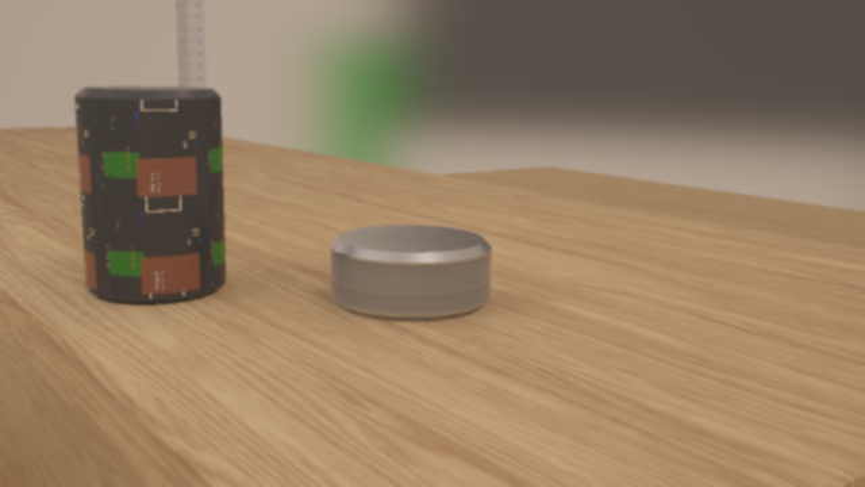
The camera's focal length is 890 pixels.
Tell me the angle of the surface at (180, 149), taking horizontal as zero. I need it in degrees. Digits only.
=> 90
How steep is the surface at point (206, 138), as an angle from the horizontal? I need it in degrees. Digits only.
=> 90
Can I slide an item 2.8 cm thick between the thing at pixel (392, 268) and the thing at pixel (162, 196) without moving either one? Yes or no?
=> Yes.
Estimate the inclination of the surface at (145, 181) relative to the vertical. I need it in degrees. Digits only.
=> 0
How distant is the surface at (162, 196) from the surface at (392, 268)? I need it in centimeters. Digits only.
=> 12.3
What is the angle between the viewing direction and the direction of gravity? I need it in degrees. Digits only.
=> 79
